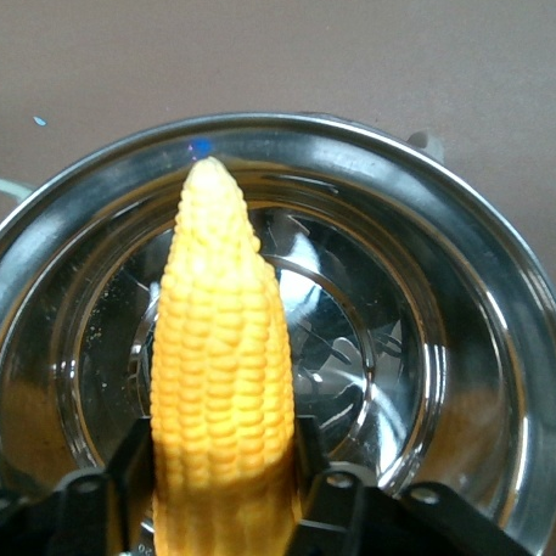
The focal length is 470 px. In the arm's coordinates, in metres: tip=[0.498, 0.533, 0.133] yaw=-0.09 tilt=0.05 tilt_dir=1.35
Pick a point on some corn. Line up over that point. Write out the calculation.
Corn: pixel (222, 361)
Spot straight below the gripper: (227, 437)
Offset right in the image: about 0.000 m
Offset up in the image: about 0.034 m
Image right, in the arm's axes = (cos(yaw), sin(yaw)) = (cos(-0.09), sin(-0.09)) = (0.996, -0.090)
Image up, in the arm's axes = (-sin(yaw), cos(yaw)) = (0.090, 0.996)
Move = offset right * image right + offset up * image up = 0.000 * (0.996, -0.090) + 0.034 * (0.090, 0.996) = (0.003, 0.034) m
Target = tip + move = (0.498, 0.533) + (0.003, 0.034) = (0.501, 0.567) m
Length of the move = sqrt(0.003^2 + 0.034^2) = 0.034 m
Lined up already (within 0.02 m)? 0.034 >= 0.02, so no
